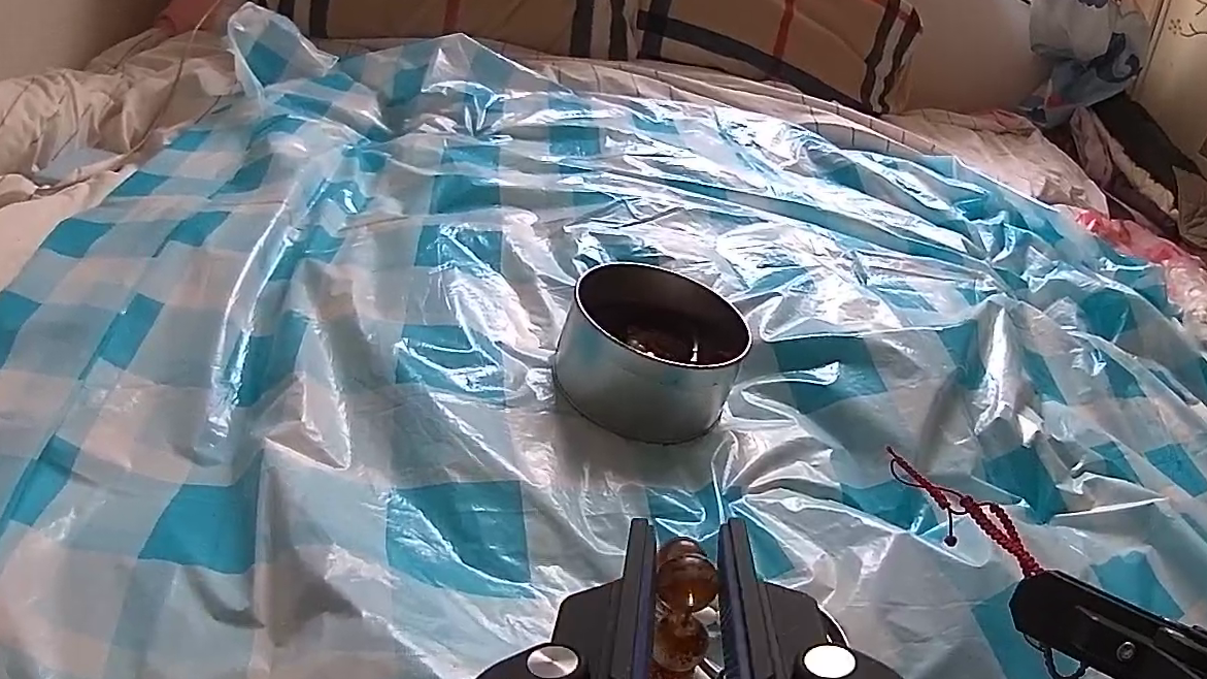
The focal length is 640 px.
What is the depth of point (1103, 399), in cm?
44.5
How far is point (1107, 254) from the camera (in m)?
0.638
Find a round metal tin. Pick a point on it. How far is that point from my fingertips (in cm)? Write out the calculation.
Where the fingertips would meet: at (676, 544), depth ≈ 13.1 cm
Round metal tin: at (652, 368), depth ≈ 29.9 cm
Ahead = object depth − fingertip depth = 29.9 − 13.1 = 16.8 cm
Right of the fingertips ≈ -1.1 cm
Down from the fingertips ≈ -3.9 cm
Distance = √(ahead² + right² + down²) = √(16.8² + (-1.1)² + (-3.9)²) = 17.3 cm
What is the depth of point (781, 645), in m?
0.085
